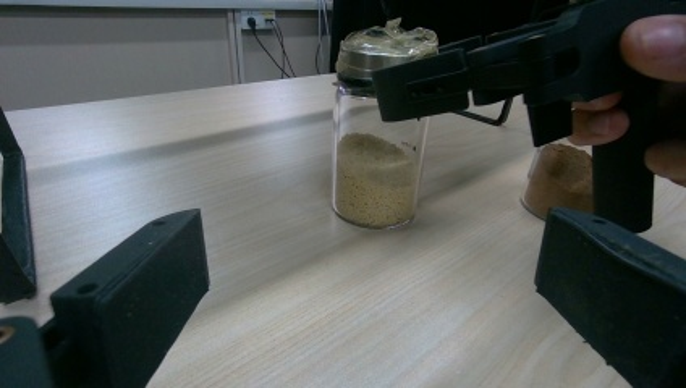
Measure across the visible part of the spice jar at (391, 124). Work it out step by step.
Physical size ≈ 5.4 cm
Edge pixels: (334, 118), (426, 128)
Size in pixels = √((426 - 334)² + (128 - 118)²) = 93 px
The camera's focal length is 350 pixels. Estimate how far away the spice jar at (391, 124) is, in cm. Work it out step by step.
Depth = focal length · physical size / size in pixels = 350 · 5.4 / 93 = 20.3 cm
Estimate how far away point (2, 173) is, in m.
0.262
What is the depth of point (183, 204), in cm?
24.2
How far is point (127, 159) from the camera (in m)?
0.300
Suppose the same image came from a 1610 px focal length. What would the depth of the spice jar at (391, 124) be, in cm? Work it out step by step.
Depth = focal length · physical size / size in pixels = 1610 · 5.4 / 93 = 93.5 cm
